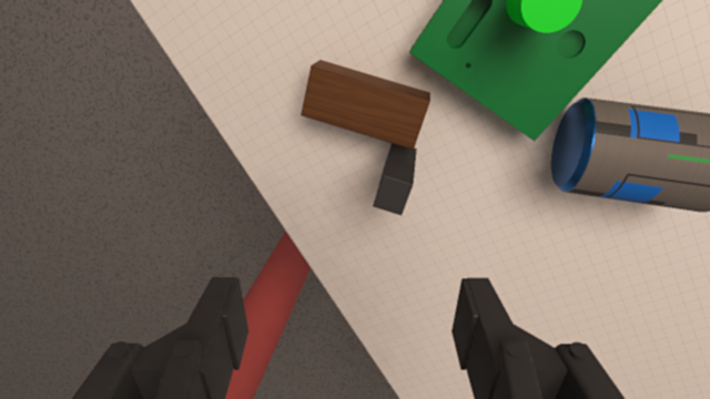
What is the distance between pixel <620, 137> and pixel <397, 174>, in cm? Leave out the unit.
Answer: 15.7
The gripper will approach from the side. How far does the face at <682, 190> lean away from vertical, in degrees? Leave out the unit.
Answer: 72
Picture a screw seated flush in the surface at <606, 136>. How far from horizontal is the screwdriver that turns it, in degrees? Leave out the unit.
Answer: 60
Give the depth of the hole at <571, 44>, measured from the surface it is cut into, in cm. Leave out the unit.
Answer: 0.5
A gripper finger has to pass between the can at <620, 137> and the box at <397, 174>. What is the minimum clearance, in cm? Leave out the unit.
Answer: 11.4
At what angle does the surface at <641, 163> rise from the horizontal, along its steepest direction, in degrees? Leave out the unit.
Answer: 6
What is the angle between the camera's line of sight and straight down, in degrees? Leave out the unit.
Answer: 27
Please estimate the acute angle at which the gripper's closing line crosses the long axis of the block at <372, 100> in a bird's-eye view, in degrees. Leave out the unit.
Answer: 14
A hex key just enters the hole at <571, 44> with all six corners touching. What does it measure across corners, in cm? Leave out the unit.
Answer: 1.9
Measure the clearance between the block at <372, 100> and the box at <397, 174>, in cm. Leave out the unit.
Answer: 0.9
